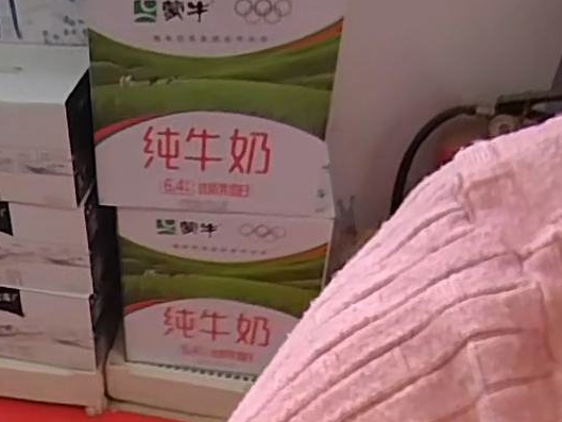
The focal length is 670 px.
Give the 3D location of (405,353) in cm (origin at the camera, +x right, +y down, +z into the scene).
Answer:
(2.9, 3.6, 18.5)

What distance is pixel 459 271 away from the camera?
0.184 meters

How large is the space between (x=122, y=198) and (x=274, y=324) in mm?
289

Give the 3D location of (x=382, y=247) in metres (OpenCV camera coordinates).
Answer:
(0.027, 0.011, 0.212)

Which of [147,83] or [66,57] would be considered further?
[66,57]

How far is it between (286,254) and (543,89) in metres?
0.396

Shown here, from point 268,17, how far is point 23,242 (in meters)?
0.422

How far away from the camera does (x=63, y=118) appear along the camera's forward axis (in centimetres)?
73.4

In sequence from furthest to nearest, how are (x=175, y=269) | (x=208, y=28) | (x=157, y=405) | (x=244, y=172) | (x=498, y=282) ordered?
(x=157, y=405) > (x=175, y=269) > (x=244, y=172) > (x=208, y=28) > (x=498, y=282)

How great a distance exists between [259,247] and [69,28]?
381 millimetres

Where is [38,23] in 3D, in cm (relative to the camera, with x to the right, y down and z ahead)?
(-31.9, -25.2, 84.8)

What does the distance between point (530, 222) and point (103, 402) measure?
0.929 meters

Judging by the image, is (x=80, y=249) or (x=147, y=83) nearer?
(x=147, y=83)

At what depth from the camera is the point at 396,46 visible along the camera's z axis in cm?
81.2

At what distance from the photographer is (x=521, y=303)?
0.173m

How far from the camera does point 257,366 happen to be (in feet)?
3.295

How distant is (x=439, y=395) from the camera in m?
0.178

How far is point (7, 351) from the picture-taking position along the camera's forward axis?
3.101ft

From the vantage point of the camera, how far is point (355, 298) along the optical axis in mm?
206

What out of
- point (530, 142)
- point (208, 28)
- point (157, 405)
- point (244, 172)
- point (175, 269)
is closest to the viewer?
point (530, 142)

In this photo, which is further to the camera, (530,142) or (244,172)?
(244,172)

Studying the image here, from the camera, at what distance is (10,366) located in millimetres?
960

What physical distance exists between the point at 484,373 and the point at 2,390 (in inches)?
38.49
